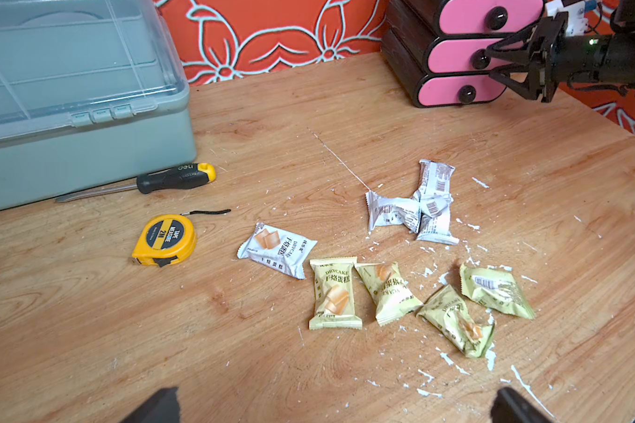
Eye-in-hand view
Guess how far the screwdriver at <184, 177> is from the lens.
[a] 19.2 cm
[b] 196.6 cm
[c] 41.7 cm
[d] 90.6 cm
[c] 41.7 cm
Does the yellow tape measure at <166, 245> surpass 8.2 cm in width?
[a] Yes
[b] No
[b] No
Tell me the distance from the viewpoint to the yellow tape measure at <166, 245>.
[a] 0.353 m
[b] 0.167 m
[a] 0.353 m
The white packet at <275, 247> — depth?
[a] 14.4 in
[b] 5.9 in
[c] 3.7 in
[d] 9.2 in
[a] 14.4 in
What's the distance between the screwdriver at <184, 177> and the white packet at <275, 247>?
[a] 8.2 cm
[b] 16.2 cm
[b] 16.2 cm
